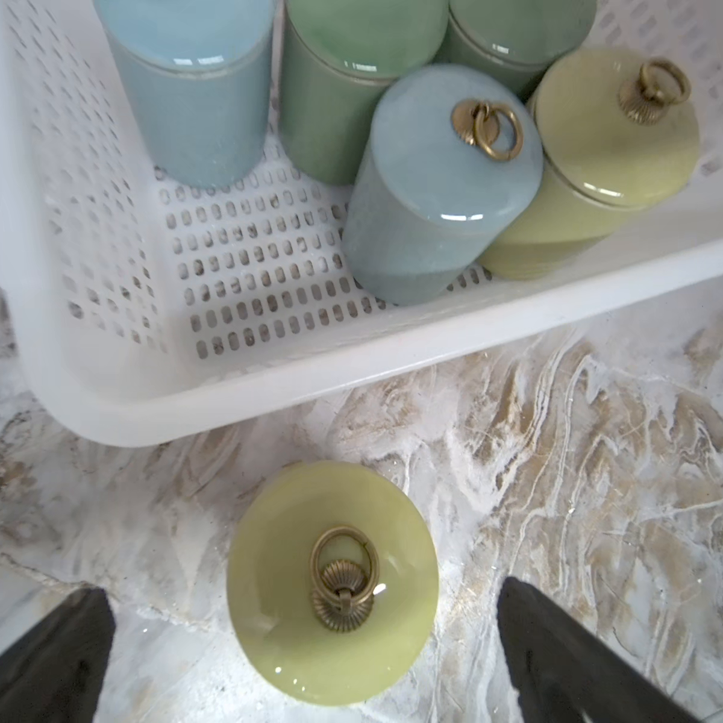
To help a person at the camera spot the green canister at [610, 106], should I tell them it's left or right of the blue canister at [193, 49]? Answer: Right.
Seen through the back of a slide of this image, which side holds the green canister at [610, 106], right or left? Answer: Left.
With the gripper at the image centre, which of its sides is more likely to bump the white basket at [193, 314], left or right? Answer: Left.
